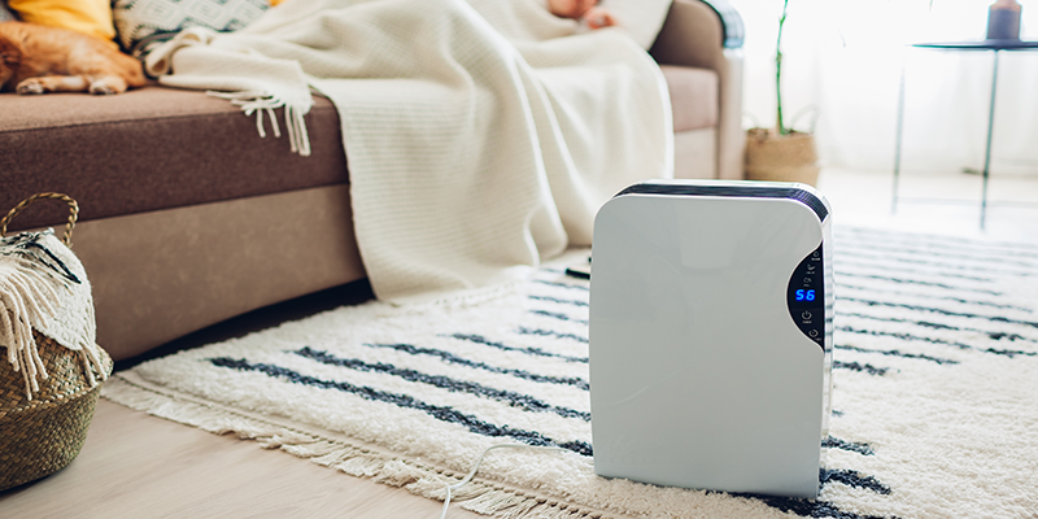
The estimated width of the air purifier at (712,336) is 1.0 ft.
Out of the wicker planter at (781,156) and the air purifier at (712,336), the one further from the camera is the wicker planter.
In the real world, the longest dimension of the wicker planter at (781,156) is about 0.7 ft.
